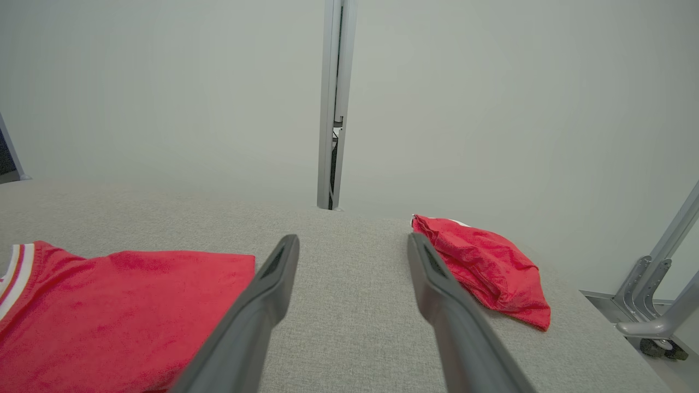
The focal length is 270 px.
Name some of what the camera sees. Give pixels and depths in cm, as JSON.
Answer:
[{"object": "metal frame leg", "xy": [641, 298], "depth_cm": 80.8}]

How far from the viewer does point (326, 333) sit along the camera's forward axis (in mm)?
247

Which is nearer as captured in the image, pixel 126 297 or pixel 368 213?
pixel 126 297

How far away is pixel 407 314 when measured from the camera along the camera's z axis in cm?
27.9

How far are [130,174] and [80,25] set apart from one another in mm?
399

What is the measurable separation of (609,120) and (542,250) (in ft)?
1.27

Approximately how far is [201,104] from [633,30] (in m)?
1.06

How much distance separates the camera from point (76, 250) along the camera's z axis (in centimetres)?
30.7

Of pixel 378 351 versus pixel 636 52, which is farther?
pixel 636 52

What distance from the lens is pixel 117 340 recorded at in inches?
7.36

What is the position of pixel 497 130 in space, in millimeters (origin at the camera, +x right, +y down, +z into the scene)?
(386, -228, 693)

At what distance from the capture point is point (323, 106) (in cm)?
69.6

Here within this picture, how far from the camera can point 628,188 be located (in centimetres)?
71.3

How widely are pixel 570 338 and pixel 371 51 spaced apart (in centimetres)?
67.0

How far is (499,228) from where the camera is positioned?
801 millimetres

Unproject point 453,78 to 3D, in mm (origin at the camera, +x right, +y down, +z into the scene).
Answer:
(256, -342, 654)

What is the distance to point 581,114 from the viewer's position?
658 millimetres

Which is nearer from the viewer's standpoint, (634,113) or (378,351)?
(378,351)
